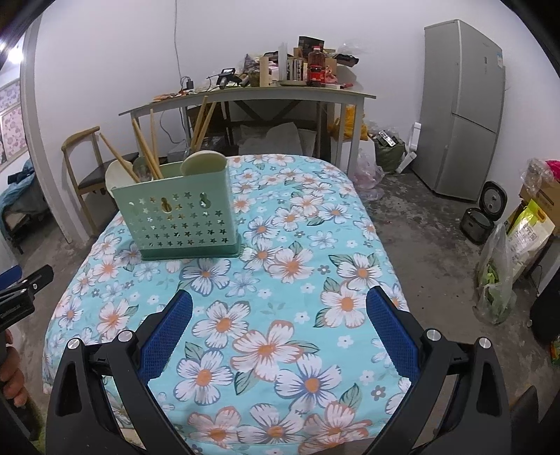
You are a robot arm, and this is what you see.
point x=210, y=393 z-depth ... 167 mm.
point x=223, y=80 to point x=379, y=384 straight line ... 1465 mm.
camera-to-point x=379, y=384 distance ... 170 mm.
closer to camera (point x=220, y=350 vs point x=284, y=244) ... Point x=220, y=350.
closest to lens, point x=424, y=113 or point x=362, y=305 ... Point x=362, y=305.
distance from camera to point x=223, y=80 ... 1050 mm.
